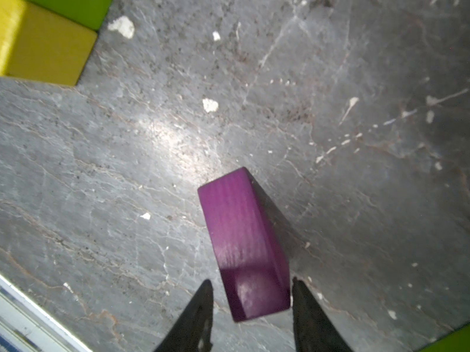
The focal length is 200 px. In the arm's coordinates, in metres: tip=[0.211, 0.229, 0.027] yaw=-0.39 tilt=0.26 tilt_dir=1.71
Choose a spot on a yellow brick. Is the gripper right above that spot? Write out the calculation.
Yellow brick: at (37, 47)
Spot straight below the gripper: (256, 288)
Offset right in the image ≈ -0.088 m
Offset up in the image ≈ 0.099 m
Image right, in the arm's axes = (cos(yaw), sin(yaw)) = (cos(-0.39), sin(-0.39)) = (0.925, -0.380)
Image up, in the arm's axes = (-sin(yaw), cos(yaw)) = (0.380, 0.925)
Move = offset right × image right + offset up × image up = -0.088 × (0.925, -0.380) + 0.099 × (0.380, 0.925) = (-0.044, 0.125) m
Goal = tip + move = (0.211, 0.229) + (-0.044, 0.125) = (0.167, 0.354) m
Length of the move = √((-0.044)² + 0.125²) = 0.133 m
Lined up (within 0.02 m)? 0.133 ≥ 0.02, so no
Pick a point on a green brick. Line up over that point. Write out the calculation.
Green brick: at (86, 12)
Spot straight below the gripper: (256, 288)
Offset right in the image ≈ -0.075 m
Offset up in the image ≈ 0.114 m
Image right, in the arm's axes = (cos(yaw), sin(yaw)) = (cos(-0.39), sin(-0.39)) = (0.925, -0.380)
Image up, in the arm's axes = (-sin(yaw), cos(yaw)) = (0.380, 0.925)
Move = offset right × image right + offset up × image up = -0.075 × (0.925, -0.380) + 0.114 × (0.380, 0.925) = (-0.026, 0.134) m
Goal = tip + move = (0.211, 0.229) + (-0.026, 0.134) = (0.185, 0.363) m
Length of the move = √((-0.026)² + 0.134²) = 0.136 m
Lined up before moving (within 0.02 m)? 0.136 ≥ 0.02, so no
